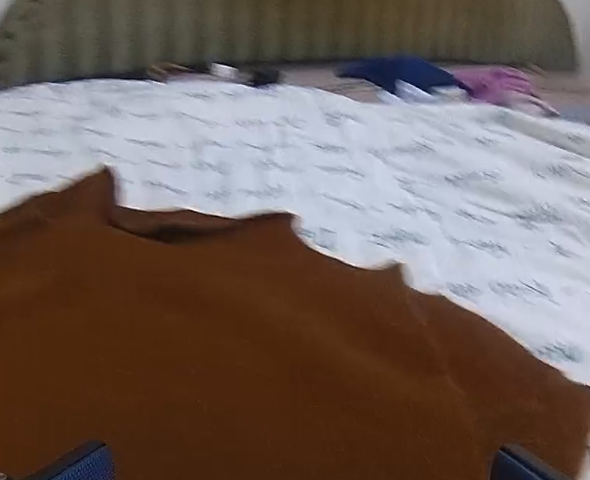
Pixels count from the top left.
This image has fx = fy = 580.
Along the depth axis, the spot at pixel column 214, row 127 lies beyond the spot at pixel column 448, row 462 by 0.448 m.
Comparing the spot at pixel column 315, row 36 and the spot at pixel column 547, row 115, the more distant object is the spot at pixel column 315, row 36.
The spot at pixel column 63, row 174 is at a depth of 0.485 m.
